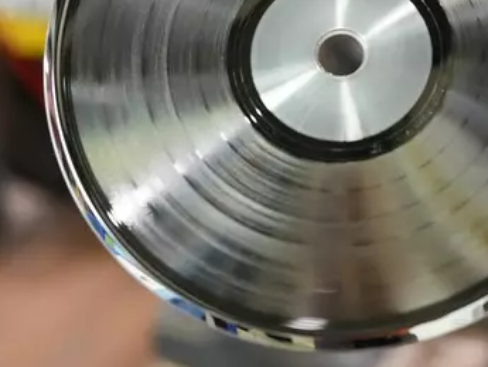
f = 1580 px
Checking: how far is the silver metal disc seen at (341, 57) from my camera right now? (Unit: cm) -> 88.2 centimeters
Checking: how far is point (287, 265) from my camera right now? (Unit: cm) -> 90.7 centimeters
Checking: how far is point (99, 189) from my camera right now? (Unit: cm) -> 87.6 centimeters
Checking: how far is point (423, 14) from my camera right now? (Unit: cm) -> 87.5 centimeters
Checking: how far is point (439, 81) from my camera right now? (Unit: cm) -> 88.1 centimeters
